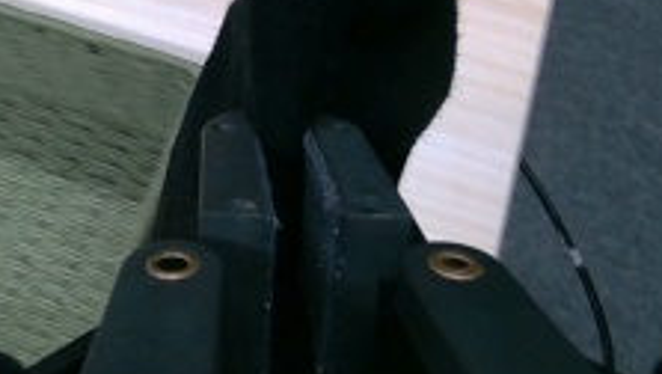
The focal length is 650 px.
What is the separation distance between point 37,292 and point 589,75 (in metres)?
1.00

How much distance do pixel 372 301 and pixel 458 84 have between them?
341 millimetres

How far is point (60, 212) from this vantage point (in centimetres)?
35.8

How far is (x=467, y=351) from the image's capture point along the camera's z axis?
0.06 meters

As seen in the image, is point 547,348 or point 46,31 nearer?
point 547,348

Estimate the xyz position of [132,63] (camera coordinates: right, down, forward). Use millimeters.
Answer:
(-88, -55, 274)

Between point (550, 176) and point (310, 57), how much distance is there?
1034mm

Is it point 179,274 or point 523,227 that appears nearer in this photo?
point 179,274

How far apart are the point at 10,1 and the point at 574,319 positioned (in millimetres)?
906

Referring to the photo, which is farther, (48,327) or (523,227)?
(523,227)

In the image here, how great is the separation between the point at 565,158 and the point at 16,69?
92.6 centimetres

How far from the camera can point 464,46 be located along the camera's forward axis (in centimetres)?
41.4

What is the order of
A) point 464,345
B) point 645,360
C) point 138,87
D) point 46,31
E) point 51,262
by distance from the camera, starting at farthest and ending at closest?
1. point 645,360
2. point 51,262
3. point 138,87
4. point 46,31
5. point 464,345

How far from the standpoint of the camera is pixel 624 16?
1.16 m

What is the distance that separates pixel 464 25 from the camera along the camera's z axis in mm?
417

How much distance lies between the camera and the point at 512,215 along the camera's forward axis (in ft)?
3.47

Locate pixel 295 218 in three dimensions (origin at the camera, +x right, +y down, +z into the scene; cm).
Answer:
(-0.6, 0.5, 10.4)

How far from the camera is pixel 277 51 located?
0.317ft

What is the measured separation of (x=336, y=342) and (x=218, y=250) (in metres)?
0.02

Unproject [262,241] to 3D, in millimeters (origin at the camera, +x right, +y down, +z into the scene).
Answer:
(-9, 7, 79)

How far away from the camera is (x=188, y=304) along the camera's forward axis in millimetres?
65

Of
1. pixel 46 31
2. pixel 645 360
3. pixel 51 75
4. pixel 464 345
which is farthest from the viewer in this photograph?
pixel 645 360

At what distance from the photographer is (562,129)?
109.7 cm
